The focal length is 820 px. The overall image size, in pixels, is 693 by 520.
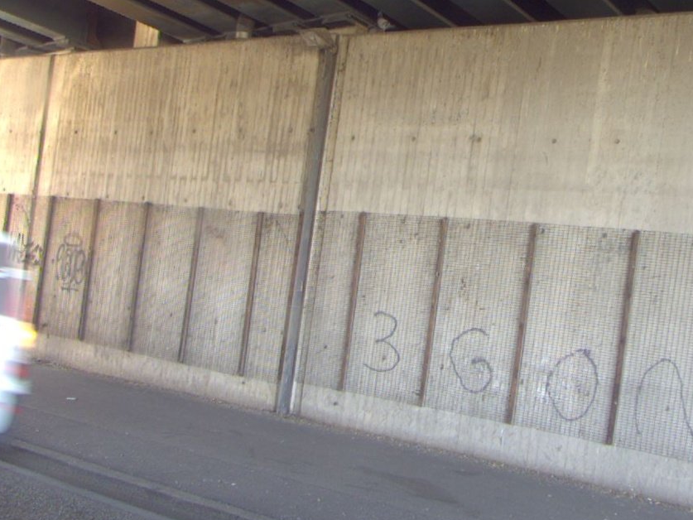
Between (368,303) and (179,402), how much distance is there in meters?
2.74

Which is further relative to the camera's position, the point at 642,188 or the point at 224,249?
the point at 224,249

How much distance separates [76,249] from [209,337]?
9.82ft

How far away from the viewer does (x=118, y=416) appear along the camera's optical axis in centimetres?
871

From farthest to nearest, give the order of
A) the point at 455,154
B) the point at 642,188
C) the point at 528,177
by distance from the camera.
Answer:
1. the point at 455,154
2. the point at 528,177
3. the point at 642,188

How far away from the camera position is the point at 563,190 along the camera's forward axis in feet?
27.1

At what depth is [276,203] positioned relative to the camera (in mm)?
10376

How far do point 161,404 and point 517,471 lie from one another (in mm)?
4345

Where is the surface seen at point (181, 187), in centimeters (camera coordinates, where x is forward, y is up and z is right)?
(1134, 93, -222)

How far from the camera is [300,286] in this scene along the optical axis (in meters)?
9.83

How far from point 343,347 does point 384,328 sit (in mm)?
631

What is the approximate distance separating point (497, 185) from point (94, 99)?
6.81 metres

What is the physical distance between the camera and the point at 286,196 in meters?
10.3

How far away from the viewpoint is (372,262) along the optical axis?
9443 mm

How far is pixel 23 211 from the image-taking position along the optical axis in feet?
43.6

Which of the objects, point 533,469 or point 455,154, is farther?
point 455,154

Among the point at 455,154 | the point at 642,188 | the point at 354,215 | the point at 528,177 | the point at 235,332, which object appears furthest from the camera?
the point at 235,332

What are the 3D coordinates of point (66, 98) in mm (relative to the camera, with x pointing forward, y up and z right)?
(12973, 2330, -4244)

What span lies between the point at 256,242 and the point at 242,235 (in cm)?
29

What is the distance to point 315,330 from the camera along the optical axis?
385 inches

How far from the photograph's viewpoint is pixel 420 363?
8.97m

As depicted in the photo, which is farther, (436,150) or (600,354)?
(436,150)

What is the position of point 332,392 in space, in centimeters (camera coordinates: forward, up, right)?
(954, -150, -16)
